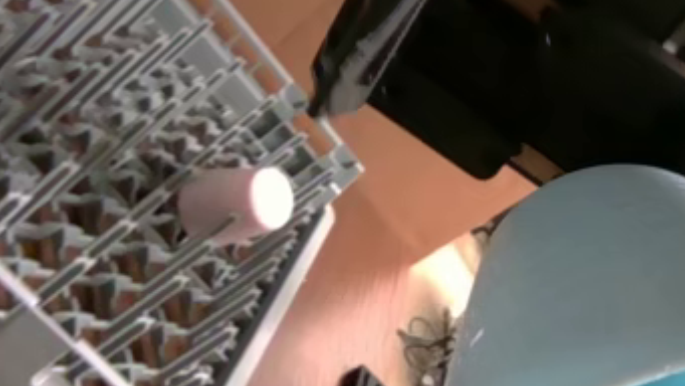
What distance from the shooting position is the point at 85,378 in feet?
1.352

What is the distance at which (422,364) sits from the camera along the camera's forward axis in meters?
0.893

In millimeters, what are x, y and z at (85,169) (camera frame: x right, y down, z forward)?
(-213, -19, 580)

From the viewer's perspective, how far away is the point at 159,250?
0.590 metres

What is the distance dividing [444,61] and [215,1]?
0.618 meters

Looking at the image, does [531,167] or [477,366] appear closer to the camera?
[477,366]

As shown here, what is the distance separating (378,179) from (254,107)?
286mm

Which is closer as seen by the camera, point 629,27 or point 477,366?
point 477,366

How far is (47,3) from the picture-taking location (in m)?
0.697

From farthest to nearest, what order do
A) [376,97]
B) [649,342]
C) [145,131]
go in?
[145,131] > [376,97] > [649,342]

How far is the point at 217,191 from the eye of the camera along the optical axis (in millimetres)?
611

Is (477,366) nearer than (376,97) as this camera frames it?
Yes

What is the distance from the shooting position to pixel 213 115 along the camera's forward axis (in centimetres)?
78.0

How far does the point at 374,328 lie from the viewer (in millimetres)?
841

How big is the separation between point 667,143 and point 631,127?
0.012 m

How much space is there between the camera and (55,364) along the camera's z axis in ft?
1.313

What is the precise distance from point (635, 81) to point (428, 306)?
2.776 ft

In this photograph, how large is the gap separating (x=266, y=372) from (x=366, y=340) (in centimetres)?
20.2

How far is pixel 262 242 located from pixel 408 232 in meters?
0.412

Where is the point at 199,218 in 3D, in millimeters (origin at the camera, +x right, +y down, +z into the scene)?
(-128, 23, 620)

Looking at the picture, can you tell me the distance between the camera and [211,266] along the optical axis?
629mm

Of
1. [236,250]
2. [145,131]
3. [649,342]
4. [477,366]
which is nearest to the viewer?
[649,342]

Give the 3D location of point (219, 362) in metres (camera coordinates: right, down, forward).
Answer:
(-0.100, 0.141, 0.554)
